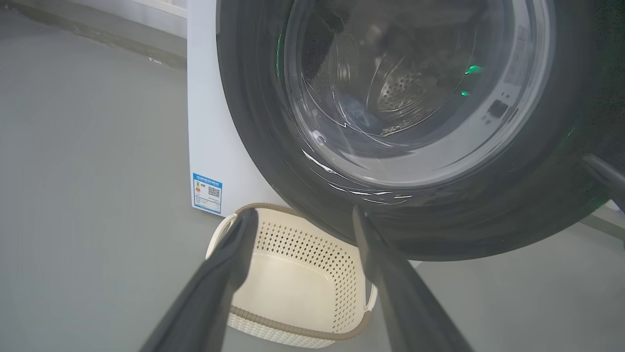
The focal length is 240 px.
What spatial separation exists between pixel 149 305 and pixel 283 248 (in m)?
0.27

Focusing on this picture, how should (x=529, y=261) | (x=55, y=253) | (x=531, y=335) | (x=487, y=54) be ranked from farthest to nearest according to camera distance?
(x=529, y=261)
(x=531, y=335)
(x=55, y=253)
(x=487, y=54)

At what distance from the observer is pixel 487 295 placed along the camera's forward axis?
2.095 feet

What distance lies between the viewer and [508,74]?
332 mm

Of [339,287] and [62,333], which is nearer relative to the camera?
[62,333]

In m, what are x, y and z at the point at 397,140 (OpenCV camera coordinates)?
(0.147, -0.050, 0.419)

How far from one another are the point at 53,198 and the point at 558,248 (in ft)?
5.36

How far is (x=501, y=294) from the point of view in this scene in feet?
2.14

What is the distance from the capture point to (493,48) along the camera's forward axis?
1.045ft

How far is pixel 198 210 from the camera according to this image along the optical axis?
23.27 inches

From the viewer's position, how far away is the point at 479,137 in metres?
0.39

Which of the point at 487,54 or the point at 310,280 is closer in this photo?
the point at 487,54

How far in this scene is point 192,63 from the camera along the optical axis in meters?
0.37

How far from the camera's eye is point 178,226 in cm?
54.3

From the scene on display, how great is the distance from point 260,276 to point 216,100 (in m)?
0.37

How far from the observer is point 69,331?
1.139 feet

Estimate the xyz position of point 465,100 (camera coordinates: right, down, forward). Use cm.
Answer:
(23.2, -10.5, 36.4)

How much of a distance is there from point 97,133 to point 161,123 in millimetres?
174

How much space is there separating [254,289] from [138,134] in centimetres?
59.3

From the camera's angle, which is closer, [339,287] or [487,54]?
[487,54]

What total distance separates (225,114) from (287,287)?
38.3cm

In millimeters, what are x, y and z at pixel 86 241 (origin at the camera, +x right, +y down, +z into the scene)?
(-453, 145, 454)

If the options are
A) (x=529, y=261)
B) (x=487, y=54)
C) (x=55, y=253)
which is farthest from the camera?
(x=529, y=261)
